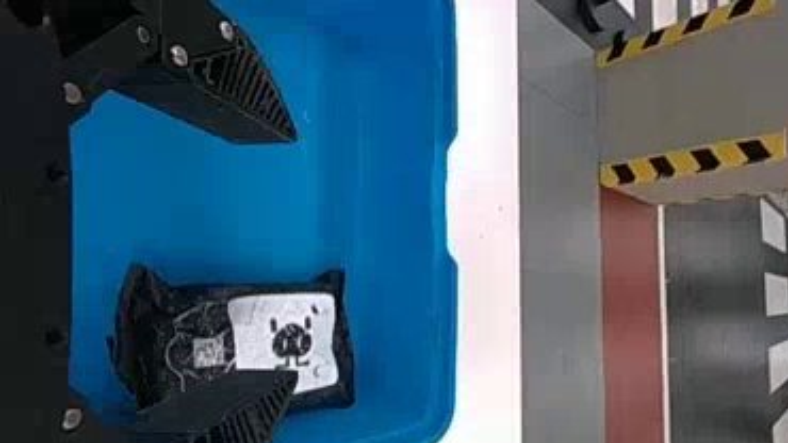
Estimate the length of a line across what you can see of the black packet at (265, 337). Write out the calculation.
True size ≈ 12.3 cm
Endpoints: (116, 336), (350, 339)
Size in pixels = √((350 - 116)² + (339 - 336)²) = 234 px
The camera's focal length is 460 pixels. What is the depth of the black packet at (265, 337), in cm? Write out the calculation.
Distance = focal length × true size / size in pixels = 460 × 12.3 / 234 = 24.2 cm
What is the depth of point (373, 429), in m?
0.274
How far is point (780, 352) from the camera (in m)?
6.041
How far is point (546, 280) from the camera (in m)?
1.921
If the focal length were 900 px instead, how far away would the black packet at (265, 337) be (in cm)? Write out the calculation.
Distance = focal length × true size / size in pixels = 900 × 12.3 / 234 = 47.3 cm
